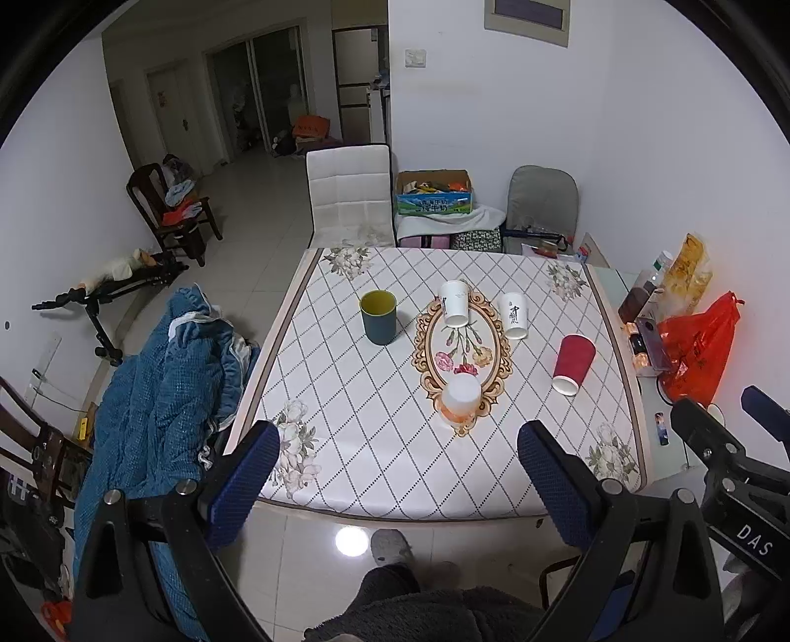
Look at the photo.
Q: Answer false or true: the plain white paper cup at pixel column 454, row 295 is to the right of the red cup at pixel column 577, row 350.
A: false
Q: If the plain white paper cup at pixel column 454, row 295 were mistakenly moved to exactly where the red cup at pixel column 577, row 350 is, would it shift to the right or left?
A: right
